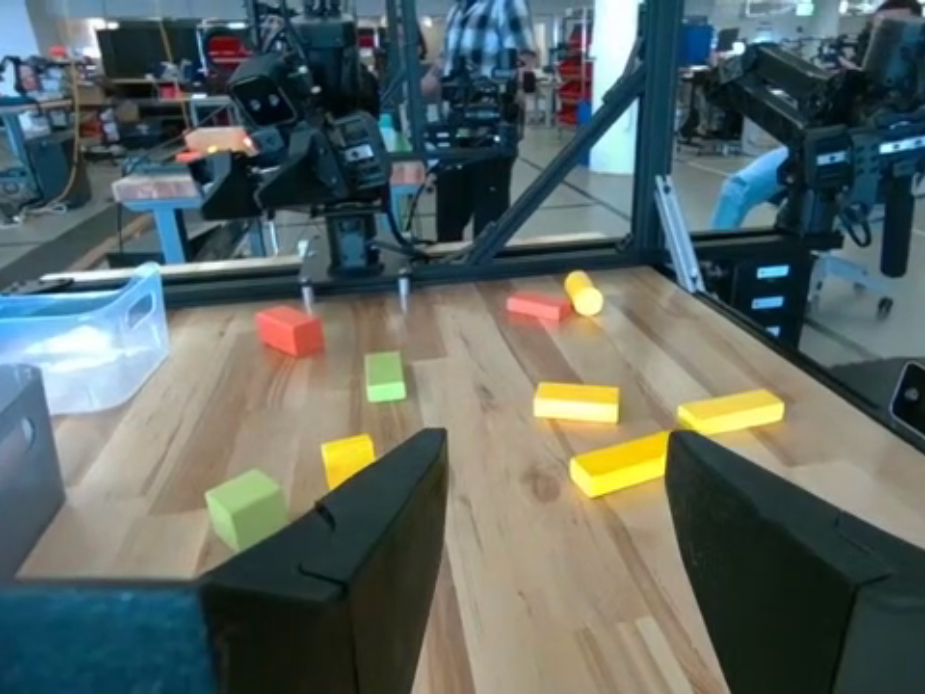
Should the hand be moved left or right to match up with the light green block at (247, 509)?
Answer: left
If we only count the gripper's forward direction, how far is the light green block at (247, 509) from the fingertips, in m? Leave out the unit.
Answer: 0.187
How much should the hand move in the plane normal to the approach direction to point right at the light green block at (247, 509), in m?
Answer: left 0.152 / down 0.137
